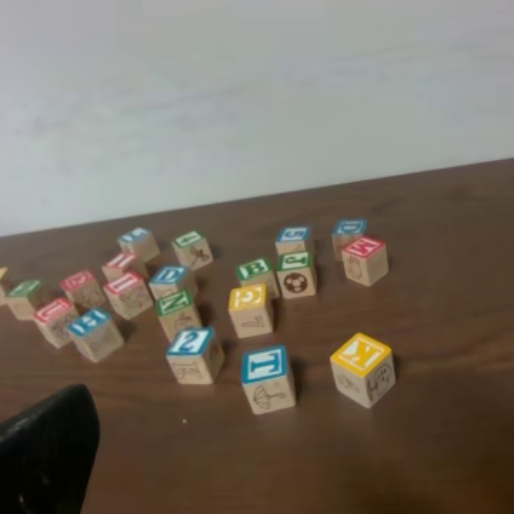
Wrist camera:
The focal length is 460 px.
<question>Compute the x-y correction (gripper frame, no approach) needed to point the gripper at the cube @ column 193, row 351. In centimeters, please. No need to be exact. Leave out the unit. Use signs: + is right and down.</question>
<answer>(-9, 13)</answer>
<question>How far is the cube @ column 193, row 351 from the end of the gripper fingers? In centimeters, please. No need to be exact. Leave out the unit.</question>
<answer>26</answer>
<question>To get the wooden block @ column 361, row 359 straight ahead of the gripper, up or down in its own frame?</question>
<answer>down</answer>
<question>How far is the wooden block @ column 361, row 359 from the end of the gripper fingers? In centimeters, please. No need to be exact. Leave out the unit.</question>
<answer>20</answer>
